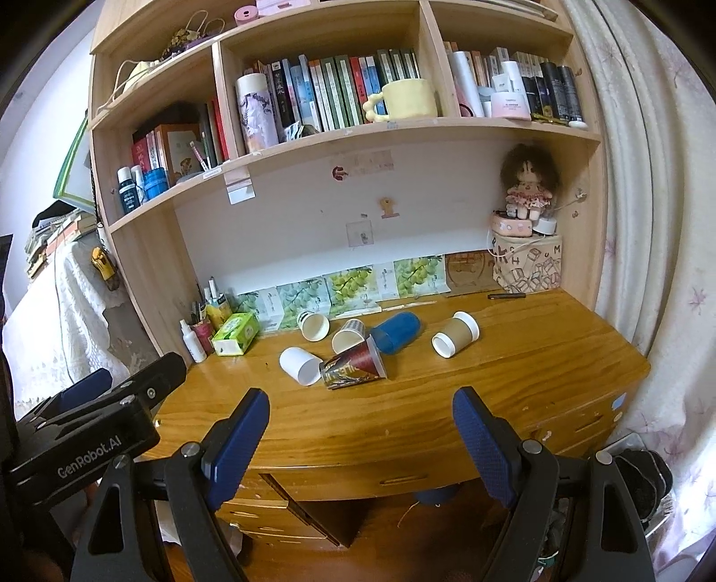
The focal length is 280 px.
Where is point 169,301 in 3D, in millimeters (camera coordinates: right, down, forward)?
(-532, -38, 628)

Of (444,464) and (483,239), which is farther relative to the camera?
(483,239)

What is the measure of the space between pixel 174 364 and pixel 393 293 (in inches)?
29.20

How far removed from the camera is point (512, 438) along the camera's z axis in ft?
0.251

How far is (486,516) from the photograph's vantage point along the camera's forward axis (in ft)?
2.438

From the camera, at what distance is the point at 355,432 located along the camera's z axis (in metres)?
0.419

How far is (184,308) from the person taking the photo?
69.3cm

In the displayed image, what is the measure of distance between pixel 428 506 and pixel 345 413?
2.433 ft

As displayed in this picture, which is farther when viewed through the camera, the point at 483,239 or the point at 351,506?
the point at 351,506

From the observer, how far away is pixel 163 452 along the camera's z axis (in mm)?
405

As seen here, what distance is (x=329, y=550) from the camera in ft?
2.418

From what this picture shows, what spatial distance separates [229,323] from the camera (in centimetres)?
72.0

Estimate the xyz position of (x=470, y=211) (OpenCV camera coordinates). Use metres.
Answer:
(0.311, -0.300, 0.713)

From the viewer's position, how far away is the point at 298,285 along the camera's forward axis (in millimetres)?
811

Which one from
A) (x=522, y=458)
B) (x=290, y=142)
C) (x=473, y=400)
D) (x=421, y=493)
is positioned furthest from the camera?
(x=421, y=493)

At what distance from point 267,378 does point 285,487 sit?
0.797 ft

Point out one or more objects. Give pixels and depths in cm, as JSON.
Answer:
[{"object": "blue cup", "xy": [396, 332], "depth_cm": 56.6}, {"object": "plain white cup", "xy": [301, 366], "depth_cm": 51.7}, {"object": "printed red-and-black cup", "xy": [354, 368], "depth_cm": 48.0}, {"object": "white lid", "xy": [467, 322], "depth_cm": 52.0}]

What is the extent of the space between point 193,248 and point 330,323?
0.505m
